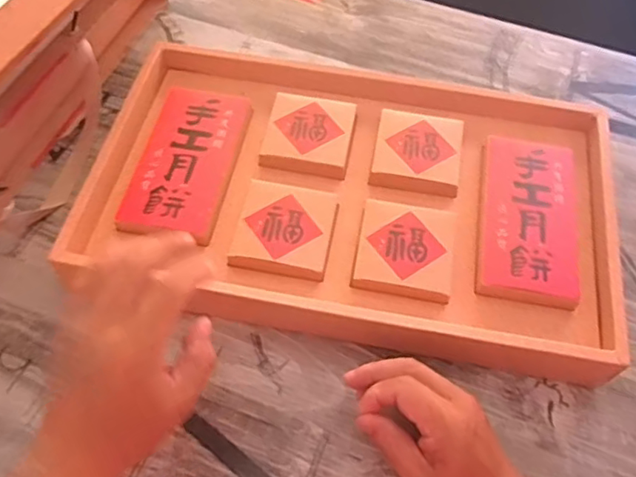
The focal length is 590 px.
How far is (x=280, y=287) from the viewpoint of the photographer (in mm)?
515

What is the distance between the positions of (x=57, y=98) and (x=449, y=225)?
0.431 metres

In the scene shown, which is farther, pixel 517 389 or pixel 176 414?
pixel 517 389

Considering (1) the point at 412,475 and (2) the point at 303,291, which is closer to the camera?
(1) the point at 412,475

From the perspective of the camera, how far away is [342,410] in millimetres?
493

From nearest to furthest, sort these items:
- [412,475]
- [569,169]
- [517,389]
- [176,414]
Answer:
[176,414] → [412,475] → [517,389] → [569,169]

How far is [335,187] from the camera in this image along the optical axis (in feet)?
1.894

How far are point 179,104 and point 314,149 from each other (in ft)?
0.489

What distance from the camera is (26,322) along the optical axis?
527 mm

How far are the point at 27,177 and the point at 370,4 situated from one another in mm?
470

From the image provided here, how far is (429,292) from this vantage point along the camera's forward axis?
1.652 ft

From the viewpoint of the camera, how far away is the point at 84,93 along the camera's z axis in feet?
2.130

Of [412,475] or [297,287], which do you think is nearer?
[412,475]

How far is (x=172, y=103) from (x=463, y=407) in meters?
0.408

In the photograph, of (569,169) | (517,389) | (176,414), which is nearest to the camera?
(176,414)

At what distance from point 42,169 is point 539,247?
1.658 ft

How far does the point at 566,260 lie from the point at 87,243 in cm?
42.5

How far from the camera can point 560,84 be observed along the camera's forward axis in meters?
0.701

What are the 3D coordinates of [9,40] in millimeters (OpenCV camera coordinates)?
(-239, -153, 458)

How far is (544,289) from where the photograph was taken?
0.499 metres

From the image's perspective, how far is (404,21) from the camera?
75.0 cm

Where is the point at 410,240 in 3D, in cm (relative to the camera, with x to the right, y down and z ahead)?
(8.3, 0.2, 52.2)

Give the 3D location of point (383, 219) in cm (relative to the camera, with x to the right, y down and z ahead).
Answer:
(6.0, -1.7, 53.2)
